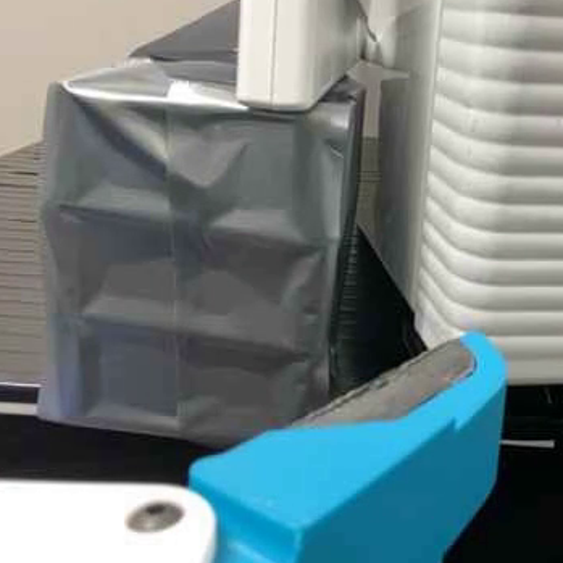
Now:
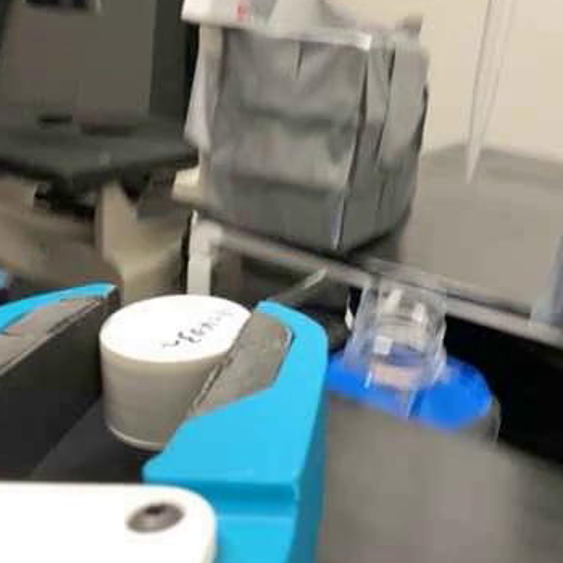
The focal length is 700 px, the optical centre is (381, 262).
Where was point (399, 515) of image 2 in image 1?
out of view
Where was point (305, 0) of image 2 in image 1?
out of view
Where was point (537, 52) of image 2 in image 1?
[154, 12]
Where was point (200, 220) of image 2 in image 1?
out of view
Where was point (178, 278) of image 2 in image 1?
out of view
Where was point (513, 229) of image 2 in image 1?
hidden
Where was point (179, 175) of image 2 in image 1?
out of view
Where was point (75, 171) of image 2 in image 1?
out of view
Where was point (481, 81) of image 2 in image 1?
out of view
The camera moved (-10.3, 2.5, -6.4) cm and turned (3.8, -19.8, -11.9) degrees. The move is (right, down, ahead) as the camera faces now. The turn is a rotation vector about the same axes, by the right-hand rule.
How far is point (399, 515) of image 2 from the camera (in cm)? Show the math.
Match in image 1: out of view, so can't triangulate
Depth ≈ 19.4 cm
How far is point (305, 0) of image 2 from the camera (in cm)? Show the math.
Match in image 1: out of view, so can't triangulate
Depth ≈ 39.6 cm
